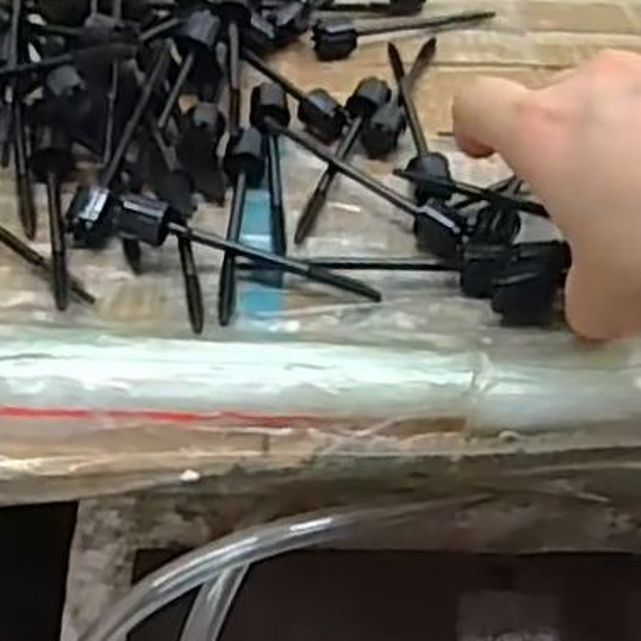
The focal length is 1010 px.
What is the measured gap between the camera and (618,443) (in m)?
0.283

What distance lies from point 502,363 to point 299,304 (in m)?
0.072

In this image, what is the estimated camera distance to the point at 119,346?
0.943ft

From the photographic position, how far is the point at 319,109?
0.382 meters

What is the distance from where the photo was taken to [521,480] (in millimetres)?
291

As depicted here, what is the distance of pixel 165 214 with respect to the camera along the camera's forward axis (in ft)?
1.046

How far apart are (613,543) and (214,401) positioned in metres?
0.172

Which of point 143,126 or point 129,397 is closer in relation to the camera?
point 129,397

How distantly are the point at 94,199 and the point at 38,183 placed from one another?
0.030 metres

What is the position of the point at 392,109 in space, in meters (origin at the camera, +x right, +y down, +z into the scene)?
(0.027, -0.080, 0.378)

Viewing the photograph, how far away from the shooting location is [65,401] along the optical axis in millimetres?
280

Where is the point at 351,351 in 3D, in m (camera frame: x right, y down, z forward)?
(0.009, 0.009, 0.288)

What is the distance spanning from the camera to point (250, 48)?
1.351 ft

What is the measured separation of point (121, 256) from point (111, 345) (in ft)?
0.193

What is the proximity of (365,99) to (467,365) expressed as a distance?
0.139 metres

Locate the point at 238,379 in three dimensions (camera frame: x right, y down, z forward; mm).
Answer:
(-22, 16, 278)

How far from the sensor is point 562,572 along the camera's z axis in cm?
34.5

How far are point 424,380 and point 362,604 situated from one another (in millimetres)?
107

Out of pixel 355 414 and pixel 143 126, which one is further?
pixel 143 126

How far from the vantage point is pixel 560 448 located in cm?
28.2
